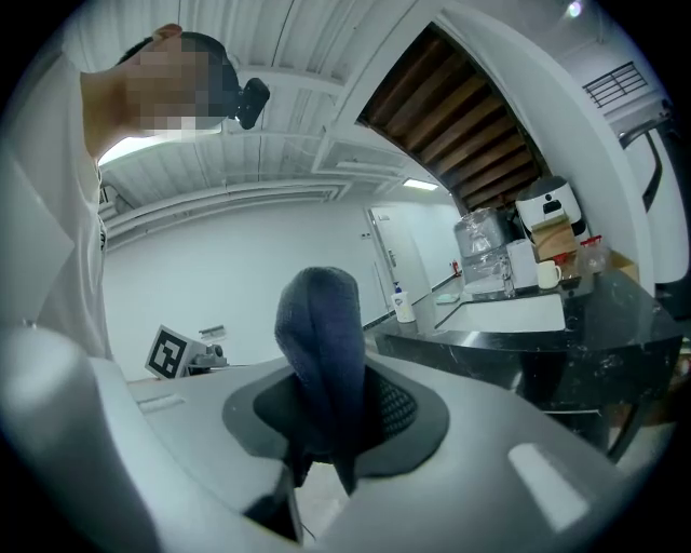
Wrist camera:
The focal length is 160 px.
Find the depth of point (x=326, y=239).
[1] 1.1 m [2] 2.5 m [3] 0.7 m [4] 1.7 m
2
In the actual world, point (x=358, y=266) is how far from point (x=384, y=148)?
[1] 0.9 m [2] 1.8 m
2
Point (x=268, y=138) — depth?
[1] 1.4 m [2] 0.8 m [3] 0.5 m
1
